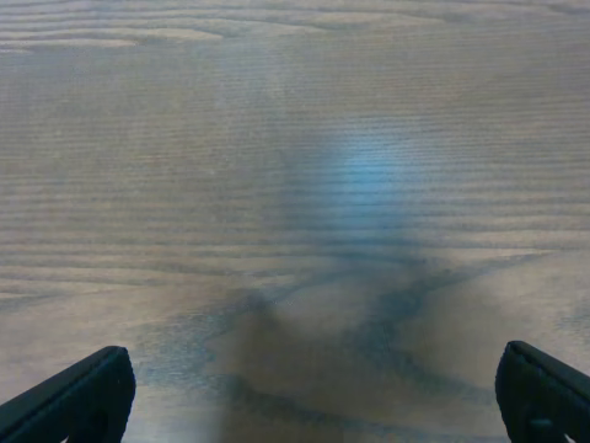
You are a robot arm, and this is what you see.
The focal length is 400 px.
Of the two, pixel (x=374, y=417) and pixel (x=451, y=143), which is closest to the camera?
Pixel (x=374, y=417)
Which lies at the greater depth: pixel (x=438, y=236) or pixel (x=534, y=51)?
Pixel (x=534, y=51)
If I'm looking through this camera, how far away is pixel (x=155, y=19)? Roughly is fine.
~30 cm
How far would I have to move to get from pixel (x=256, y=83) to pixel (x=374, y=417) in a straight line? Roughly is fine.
~21 cm
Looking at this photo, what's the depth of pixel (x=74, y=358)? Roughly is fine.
~19 cm
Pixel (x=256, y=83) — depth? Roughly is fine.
~26 cm
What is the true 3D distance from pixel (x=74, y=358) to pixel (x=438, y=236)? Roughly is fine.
~19 cm
